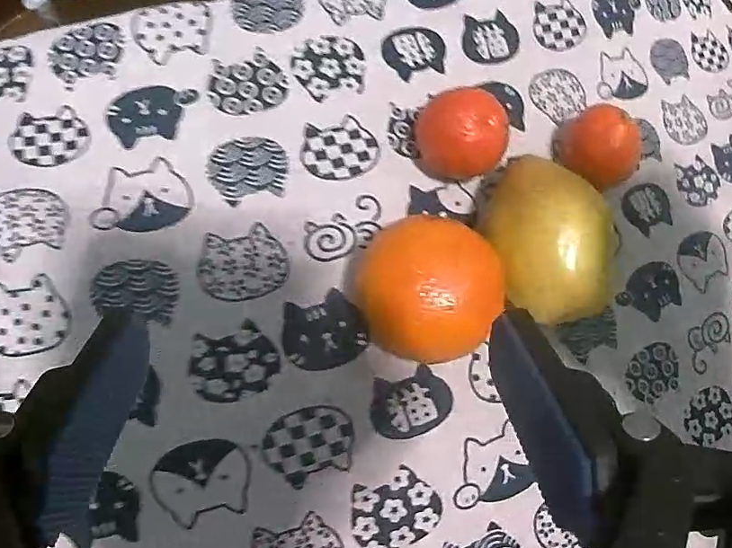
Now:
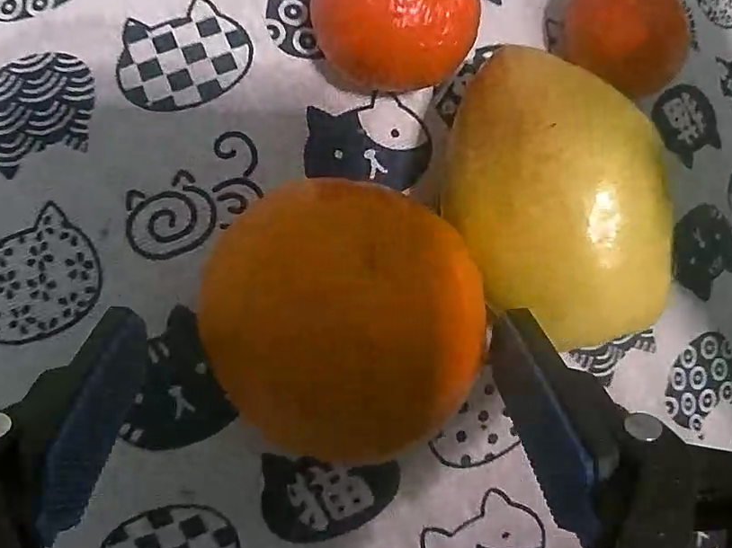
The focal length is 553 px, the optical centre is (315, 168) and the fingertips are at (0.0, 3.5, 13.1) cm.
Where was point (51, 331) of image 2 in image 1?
[256, 295]
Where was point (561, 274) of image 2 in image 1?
[543, 286]
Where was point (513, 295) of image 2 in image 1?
[517, 297]
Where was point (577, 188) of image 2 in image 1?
[555, 234]
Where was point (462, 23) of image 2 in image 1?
[498, 142]
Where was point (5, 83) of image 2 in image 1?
[232, 151]
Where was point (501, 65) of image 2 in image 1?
[520, 169]
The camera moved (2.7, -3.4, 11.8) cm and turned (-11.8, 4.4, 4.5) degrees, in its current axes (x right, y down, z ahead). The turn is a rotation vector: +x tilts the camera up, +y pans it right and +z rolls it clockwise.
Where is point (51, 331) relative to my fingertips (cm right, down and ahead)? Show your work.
In image 1: (256, 295)
Lens distortion: too large to triangulate
Estimated depth ≈ 13.2 cm
Right of the camera ≈ -7.1 cm
Down from the camera ≈ 4.4 cm
Offset = (right, down, depth) − fingertips = (-7.1, 4.4, 13.2) − (0.0, 3.5, 13.1) = (-7.1, 0.9, 0.1) cm
Would closing now pinch that exact spot? no
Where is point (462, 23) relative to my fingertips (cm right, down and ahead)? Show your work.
In image 1: (498, 142)
Lens distortion: too large to triangulate
Estimated depth ≈ 13.7 cm
Right of the camera ≈ 3.8 cm
Down from the camera ≈ -3.8 cm
Offset = (right, down, depth) − fingertips = (3.8, -3.8, 13.7) − (0.0, 3.5, 13.1) = (3.8, -7.3, 0.6) cm
Would closing now pinch that exact spot? no
